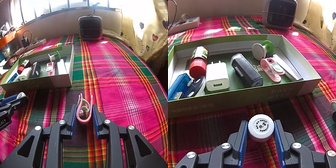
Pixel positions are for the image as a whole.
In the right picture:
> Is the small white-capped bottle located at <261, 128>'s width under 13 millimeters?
no
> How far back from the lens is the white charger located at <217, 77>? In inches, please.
5.9 inches
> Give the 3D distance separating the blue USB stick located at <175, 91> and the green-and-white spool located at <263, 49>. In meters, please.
0.157 meters
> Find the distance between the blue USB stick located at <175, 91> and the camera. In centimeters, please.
12.5 centimeters
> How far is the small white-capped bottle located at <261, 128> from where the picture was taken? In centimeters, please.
11.1 centimeters
